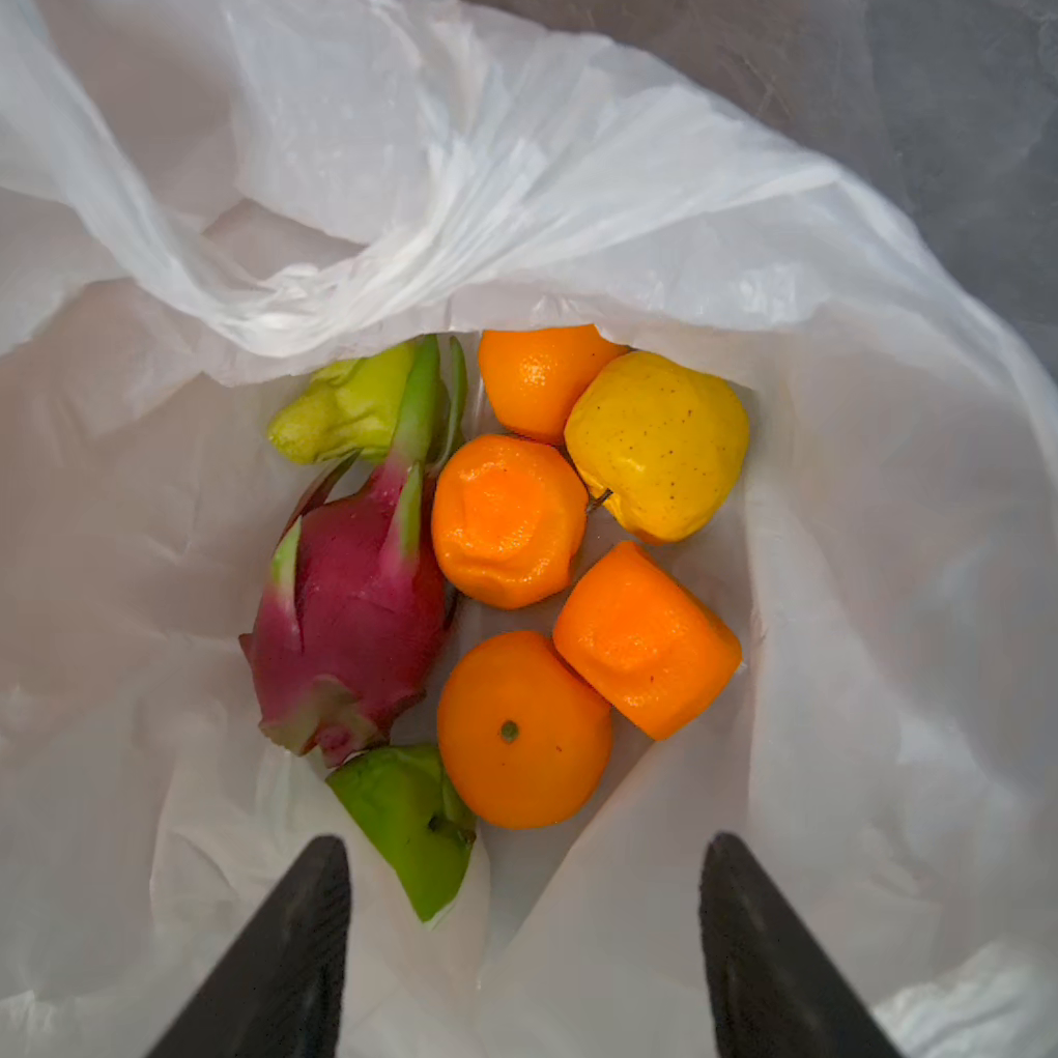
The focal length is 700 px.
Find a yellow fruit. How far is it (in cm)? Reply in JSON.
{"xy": [658, 442], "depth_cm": 27.6}
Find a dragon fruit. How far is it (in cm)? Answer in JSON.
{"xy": [352, 613], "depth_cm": 28.8}
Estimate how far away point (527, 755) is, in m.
0.275
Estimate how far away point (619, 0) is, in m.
0.417
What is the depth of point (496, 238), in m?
0.119
